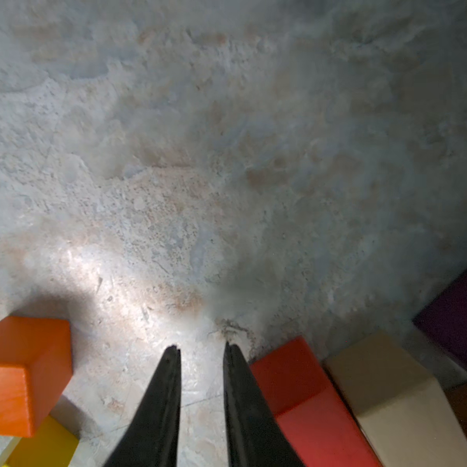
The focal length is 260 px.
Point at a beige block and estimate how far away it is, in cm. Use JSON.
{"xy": [393, 394], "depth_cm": 8.9}
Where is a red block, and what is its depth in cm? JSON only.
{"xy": [320, 430], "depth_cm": 9.2}
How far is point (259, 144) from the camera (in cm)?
10.3
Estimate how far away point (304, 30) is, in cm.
9.6
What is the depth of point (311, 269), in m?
0.111
